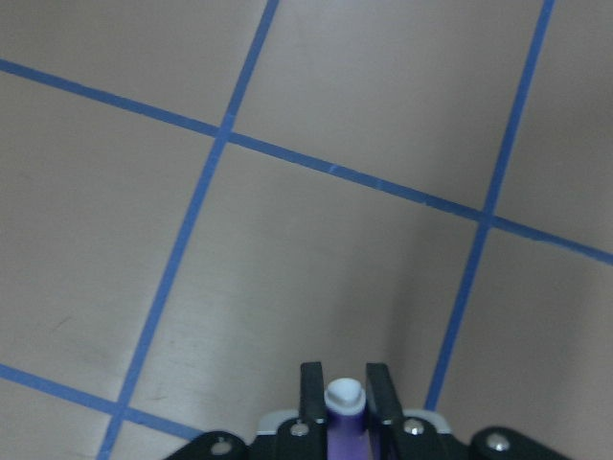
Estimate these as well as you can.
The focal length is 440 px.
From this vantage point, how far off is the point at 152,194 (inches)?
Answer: 15.0 in
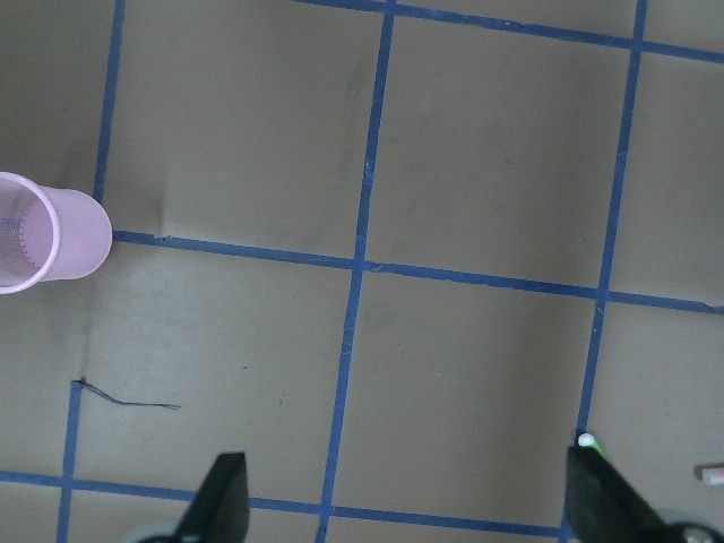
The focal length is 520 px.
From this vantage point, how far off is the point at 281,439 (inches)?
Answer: 19.7 in
